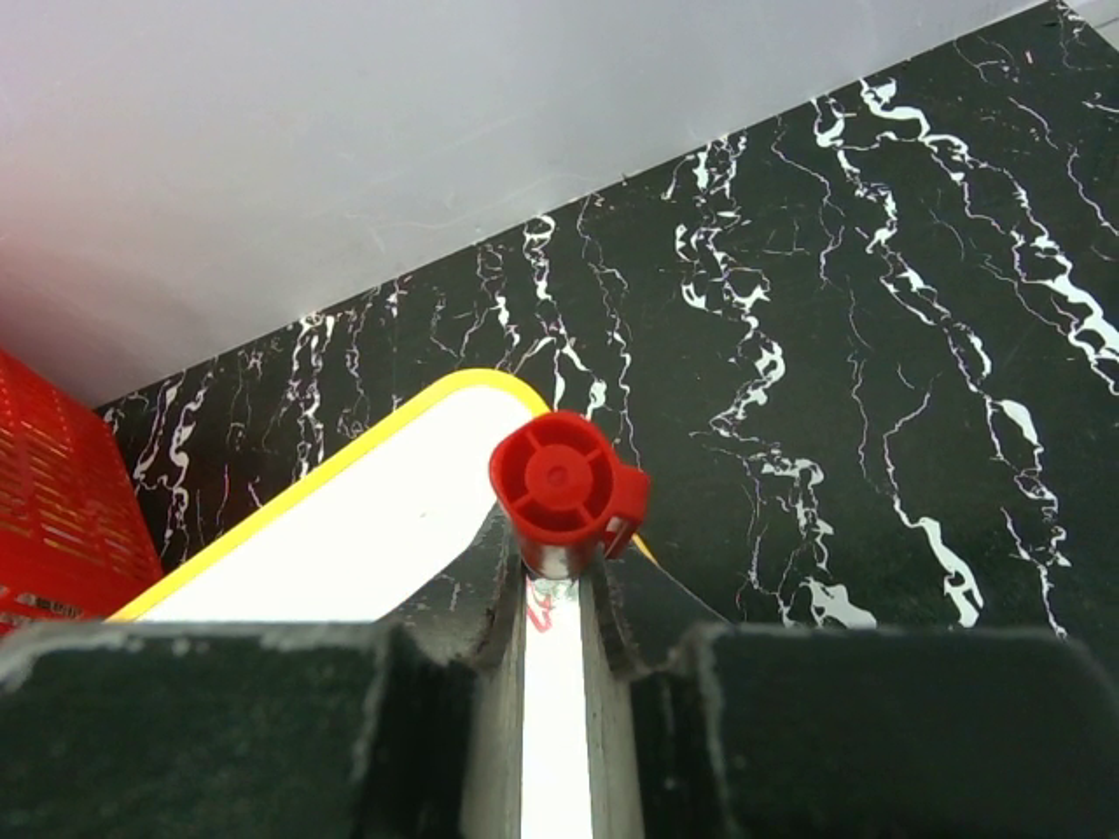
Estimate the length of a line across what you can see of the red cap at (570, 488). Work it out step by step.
Real span: about 1.5 cm
Edge pixels: (511, 517), (622, 464)
Span in pixels = sqrt((622 - 511)^2 + (517 - 464)^2) = 123 px
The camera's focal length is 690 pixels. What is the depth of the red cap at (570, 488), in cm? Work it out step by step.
Depth = focal length * real span / span in pixels = 690 * 1.5 / 123 = 8.4 cm
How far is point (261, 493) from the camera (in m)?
0.51
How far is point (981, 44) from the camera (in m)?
0.45
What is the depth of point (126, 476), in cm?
56.8
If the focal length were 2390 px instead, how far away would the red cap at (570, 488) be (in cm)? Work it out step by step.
Depth = focal length * real span / span in pixels = 2390 * 1.5 / 123 = 29.1 cm
